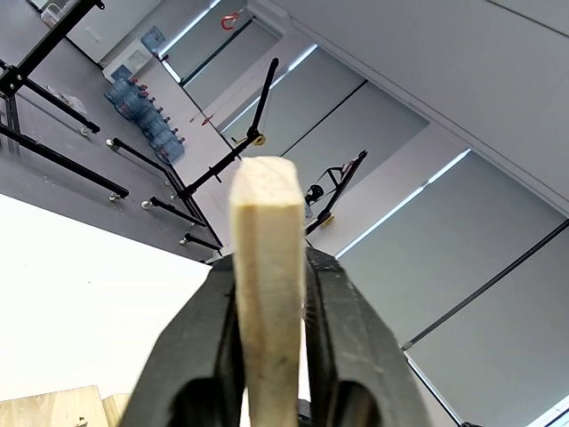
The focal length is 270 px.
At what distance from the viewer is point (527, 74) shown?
5.476ft

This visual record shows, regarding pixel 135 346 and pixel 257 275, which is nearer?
pixel 257 275

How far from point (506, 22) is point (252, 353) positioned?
240.7cm

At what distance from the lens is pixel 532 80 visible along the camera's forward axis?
65.53 inches

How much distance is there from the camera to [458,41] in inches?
75.97

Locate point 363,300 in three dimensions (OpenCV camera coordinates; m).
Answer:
(0.019, 0.016, 0.066)

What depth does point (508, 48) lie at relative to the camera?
1669 mm

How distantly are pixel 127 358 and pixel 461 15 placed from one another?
8.464ft

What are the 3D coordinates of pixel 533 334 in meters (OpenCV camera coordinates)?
(1.952, 0.789, 2.096)

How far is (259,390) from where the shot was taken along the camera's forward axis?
0.067 meters

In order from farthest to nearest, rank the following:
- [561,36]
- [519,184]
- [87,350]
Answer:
[519,184] → [561,36] → [87,350]

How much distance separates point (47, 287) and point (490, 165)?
319.1 cm

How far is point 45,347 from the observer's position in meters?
0.278

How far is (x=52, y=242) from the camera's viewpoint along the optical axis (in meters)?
0.379

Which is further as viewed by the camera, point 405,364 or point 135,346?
point 135,346

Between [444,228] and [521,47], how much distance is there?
1414mm

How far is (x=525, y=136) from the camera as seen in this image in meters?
1.950

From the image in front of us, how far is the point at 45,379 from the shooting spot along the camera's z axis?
25.8cm

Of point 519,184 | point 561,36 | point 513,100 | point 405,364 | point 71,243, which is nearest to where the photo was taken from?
point 405,364

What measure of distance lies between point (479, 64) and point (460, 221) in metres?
1.254

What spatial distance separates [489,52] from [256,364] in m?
2.543

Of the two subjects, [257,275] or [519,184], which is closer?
[257,275]

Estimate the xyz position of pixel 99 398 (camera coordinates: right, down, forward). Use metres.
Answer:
(-0.180, 0.161, 0.261)
